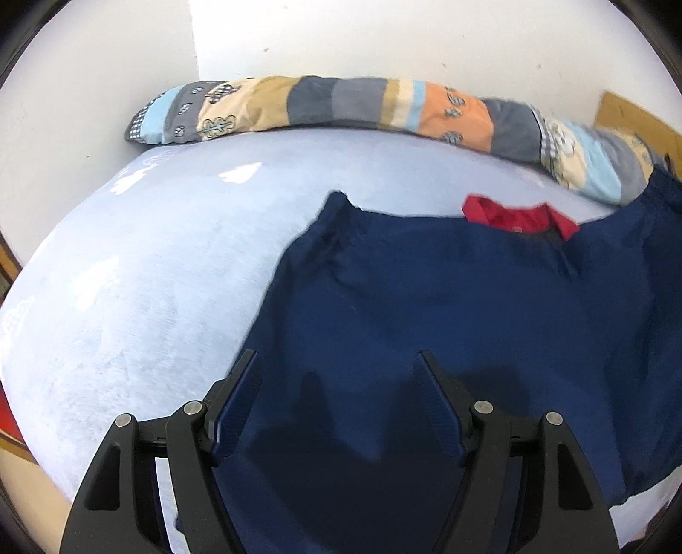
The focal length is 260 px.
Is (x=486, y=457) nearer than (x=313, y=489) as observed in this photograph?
Yes

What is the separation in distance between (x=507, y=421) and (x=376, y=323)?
131mm

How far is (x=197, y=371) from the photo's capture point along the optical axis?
6.87 inches

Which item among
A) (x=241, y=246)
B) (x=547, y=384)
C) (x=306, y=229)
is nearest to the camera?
(x=547, y=384)

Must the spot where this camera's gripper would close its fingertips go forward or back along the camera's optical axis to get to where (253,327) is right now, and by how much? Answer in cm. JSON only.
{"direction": "forward", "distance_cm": 5.1}

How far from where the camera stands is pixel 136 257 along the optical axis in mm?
272

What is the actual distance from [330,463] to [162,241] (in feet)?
1.067

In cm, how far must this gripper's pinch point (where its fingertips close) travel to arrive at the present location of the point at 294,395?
5.0

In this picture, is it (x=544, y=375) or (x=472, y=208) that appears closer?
(x=544, y=375)

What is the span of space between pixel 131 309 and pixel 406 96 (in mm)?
638

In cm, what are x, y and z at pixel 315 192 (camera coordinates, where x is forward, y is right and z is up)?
(34.7, -3.3, 12.7)

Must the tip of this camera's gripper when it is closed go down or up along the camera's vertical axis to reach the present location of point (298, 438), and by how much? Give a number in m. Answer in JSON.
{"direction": "down", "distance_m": 0.057}

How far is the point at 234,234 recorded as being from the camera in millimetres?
289

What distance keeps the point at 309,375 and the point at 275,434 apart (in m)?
0.045

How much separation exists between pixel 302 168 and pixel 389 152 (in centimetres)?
17.8

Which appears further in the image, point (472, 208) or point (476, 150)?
point (476, 150)

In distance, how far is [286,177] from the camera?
15.22 inches

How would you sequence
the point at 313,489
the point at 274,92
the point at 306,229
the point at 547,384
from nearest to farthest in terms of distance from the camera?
the point at 313,489, the point at 547,384, the point at 306,229, the point at 274,92

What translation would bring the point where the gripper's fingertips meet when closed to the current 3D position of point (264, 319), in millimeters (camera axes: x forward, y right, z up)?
(53, -54, 10)

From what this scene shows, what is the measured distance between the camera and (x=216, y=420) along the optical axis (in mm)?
66

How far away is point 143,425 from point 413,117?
64.3cm

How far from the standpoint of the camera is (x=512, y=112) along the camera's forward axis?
0.411 meters

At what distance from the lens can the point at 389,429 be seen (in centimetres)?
14.0

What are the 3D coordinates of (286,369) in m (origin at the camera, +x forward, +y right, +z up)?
(0.162, -0.034, -0.055)

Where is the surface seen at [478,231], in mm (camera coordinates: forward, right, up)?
(253, 152, 58)

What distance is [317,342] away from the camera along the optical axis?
17.6cm

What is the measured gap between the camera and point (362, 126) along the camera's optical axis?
21.39 inches
